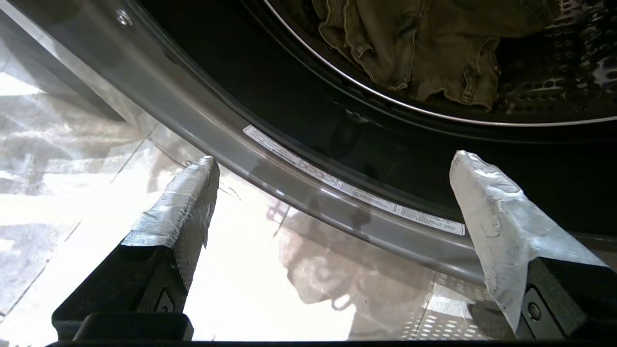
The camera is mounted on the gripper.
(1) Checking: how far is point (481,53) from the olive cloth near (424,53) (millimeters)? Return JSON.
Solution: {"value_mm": 70}
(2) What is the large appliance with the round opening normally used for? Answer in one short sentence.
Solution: It is normally used for doing laundry.
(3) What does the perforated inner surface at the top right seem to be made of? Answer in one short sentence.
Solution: It seems to be made of metal.
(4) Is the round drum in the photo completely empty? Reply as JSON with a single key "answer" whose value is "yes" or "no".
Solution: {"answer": "no"}
